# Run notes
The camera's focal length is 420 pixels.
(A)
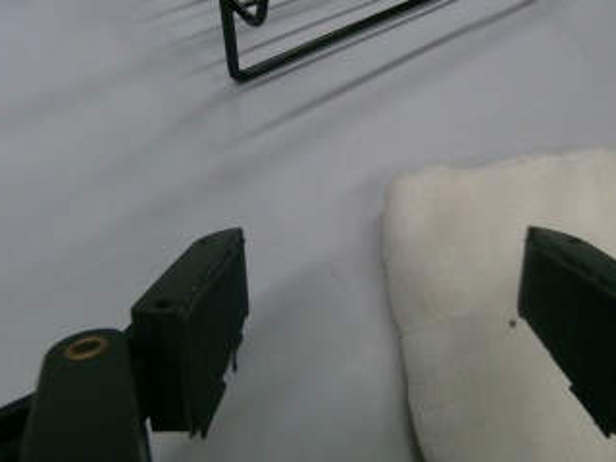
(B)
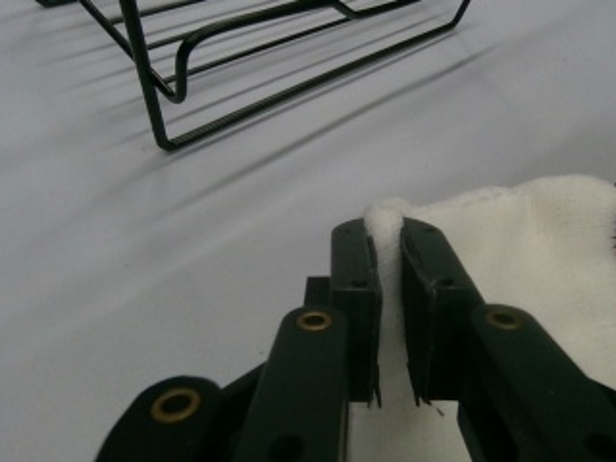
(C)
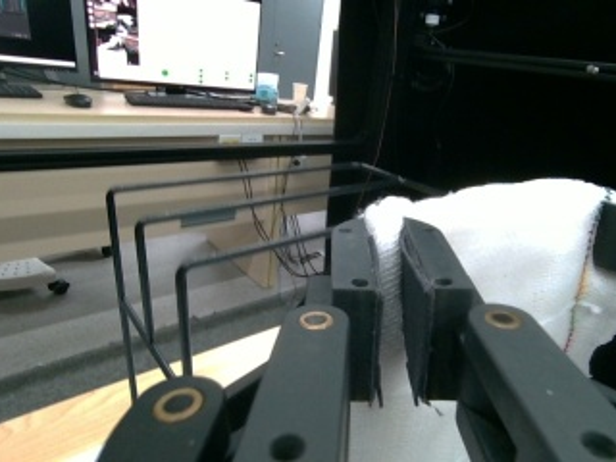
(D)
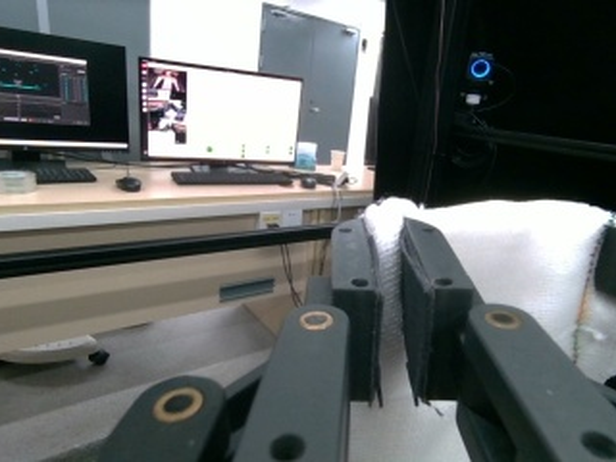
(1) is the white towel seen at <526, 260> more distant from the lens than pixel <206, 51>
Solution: no
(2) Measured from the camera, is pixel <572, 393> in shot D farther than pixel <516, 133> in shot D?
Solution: no
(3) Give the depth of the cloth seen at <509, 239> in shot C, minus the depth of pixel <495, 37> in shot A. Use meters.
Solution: -0.07 meters
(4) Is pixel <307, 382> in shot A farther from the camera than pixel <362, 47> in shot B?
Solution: no
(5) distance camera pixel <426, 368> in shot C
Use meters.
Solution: 0.08 meters
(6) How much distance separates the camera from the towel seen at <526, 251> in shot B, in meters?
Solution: 0.12 meters
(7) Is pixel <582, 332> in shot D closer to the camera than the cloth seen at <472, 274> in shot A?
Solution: no
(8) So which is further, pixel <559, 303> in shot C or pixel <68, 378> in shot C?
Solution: pixel <68, 378> in shot C
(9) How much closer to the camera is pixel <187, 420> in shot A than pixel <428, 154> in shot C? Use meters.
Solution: 1.39 meters
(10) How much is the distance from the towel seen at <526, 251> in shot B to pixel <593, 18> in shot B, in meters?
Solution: 0.29 meters
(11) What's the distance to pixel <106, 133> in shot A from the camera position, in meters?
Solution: 0.15 meters
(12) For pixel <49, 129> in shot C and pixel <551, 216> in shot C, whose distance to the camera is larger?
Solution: pixel <49, 129> in shot C
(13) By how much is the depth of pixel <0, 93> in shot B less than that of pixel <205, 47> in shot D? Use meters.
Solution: 3.80 meters
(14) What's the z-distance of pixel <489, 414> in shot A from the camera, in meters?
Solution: 0.11 meters
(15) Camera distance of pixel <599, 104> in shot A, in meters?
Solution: 0.19 meters
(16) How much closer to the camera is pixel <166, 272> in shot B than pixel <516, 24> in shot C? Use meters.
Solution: 0.96 meters
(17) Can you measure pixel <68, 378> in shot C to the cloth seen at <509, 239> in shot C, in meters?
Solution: 1.45 meters
